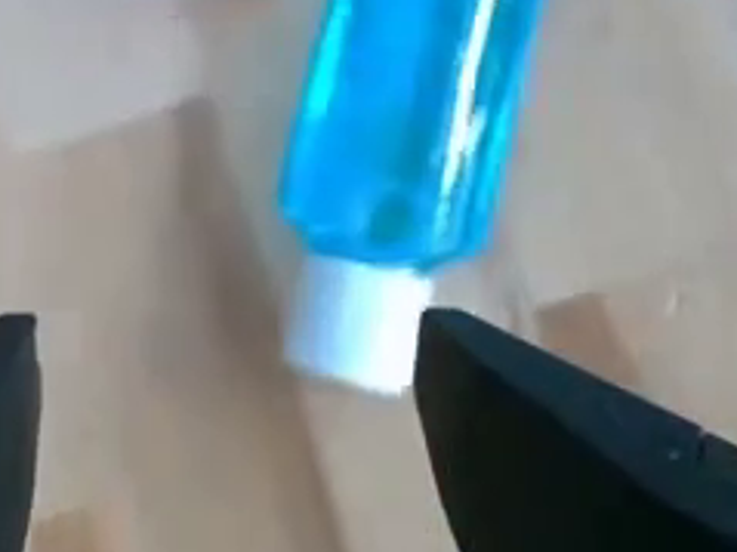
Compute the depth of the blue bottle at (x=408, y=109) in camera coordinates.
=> 17.1 cm.
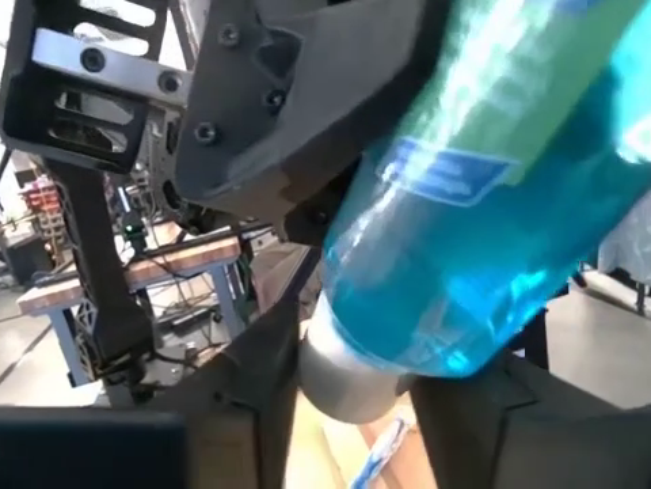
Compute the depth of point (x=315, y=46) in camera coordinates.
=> 8.3 cm.
